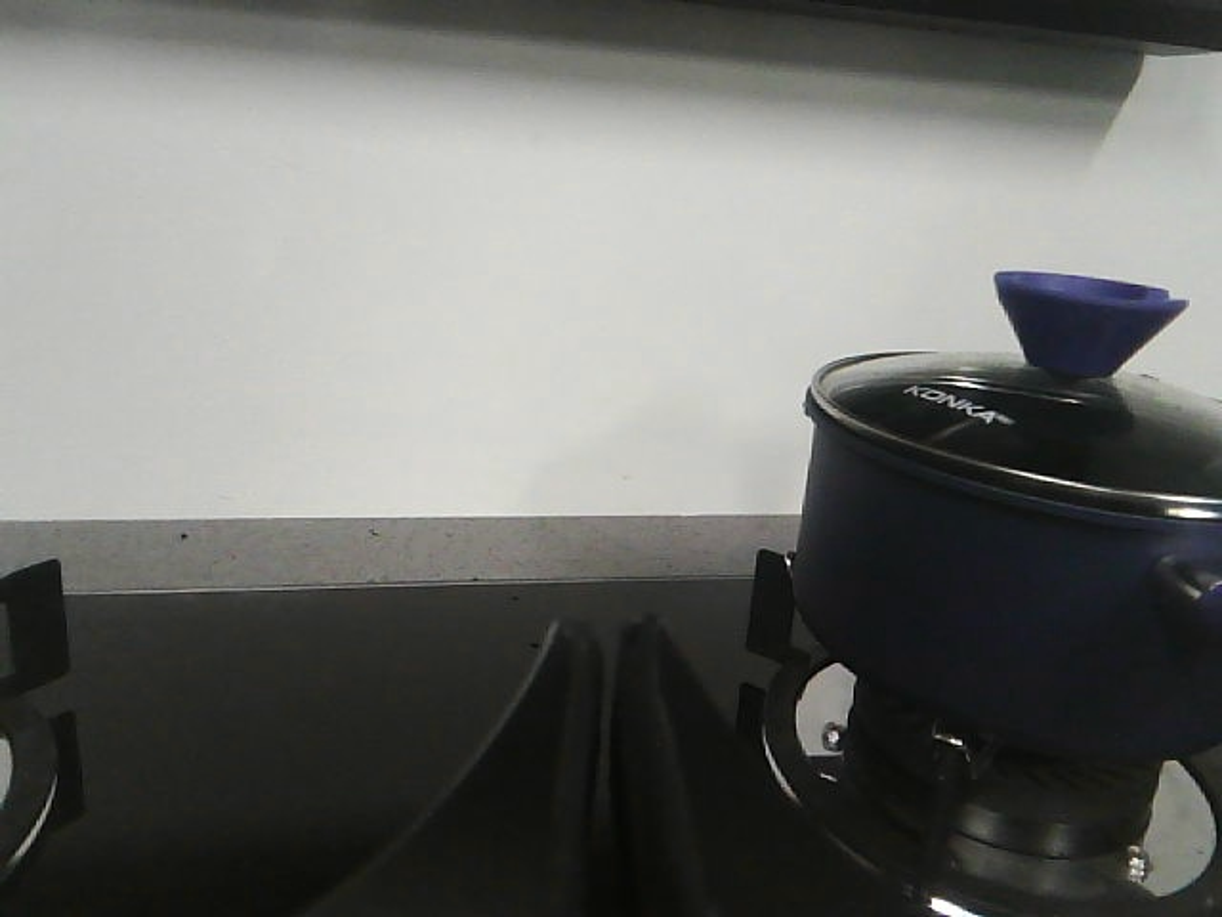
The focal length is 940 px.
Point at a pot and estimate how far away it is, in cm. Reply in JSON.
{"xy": [1007, 562], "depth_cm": 27.2}
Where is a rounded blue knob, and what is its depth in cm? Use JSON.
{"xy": [1079, 325], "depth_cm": 30.2}
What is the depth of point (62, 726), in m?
0.368
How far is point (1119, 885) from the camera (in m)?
0.303
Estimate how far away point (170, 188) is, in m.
0.487
